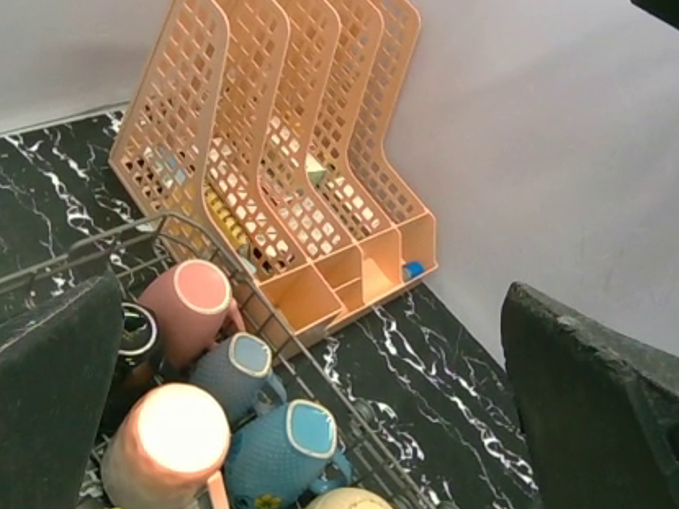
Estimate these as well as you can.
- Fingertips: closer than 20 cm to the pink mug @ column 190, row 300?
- No
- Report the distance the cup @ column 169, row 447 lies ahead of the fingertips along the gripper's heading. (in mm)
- 92 mm
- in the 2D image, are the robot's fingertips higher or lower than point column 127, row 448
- Higher
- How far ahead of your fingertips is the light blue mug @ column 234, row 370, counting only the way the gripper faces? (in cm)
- 17.4 cm
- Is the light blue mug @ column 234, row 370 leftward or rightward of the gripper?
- Left
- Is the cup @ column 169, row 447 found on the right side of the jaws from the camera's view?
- No
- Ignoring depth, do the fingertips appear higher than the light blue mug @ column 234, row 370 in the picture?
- Yes
